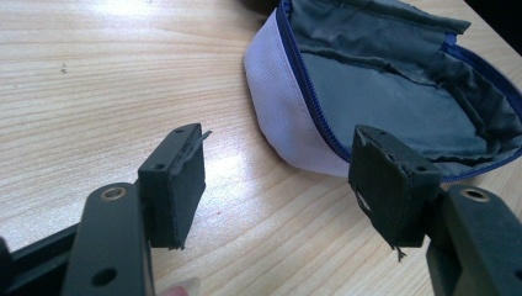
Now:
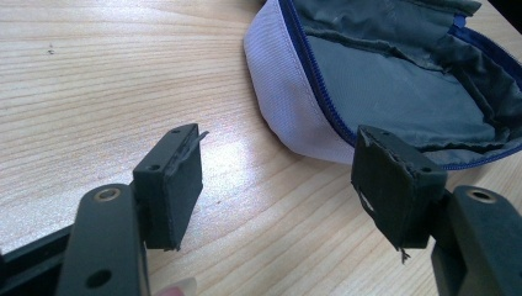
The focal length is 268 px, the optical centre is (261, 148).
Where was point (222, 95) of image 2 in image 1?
[223, 110]
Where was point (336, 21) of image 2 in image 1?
[332, 39]
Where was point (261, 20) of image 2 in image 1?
[260, 38]
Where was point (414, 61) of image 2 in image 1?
[407, 76]
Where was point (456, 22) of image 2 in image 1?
[447, 40]
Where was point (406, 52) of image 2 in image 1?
[400, 68]
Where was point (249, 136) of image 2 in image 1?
[248, 149]
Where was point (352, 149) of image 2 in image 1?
[346, 163]
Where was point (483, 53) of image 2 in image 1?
[473, 69]
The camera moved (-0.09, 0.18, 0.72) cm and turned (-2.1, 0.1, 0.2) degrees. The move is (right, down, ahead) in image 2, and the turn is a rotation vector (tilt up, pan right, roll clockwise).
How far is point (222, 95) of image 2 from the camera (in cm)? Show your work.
Same point in image 1: (223, 110)
Lens distortion: small
With the camera's turn undone = (223, 110) rotated by (2.1, -0.1, -0.2) degrees = (222, 100)
Parallax in y = 100 − 95 = 5 px, too small to triangulate
Depth by eye ≈ 14.7 cm
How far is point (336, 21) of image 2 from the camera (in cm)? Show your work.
Same point in image 1: (332, 39)
Lens distortion: small
With the camera's turn undone = (332, 39) rotated by (2.1, -0.1, -0.2) degrees = (332, 27)
Parallax in y = 27 − 21 = 6 px, too small to triangulate
Depth by eye ≈ 20.1 cm
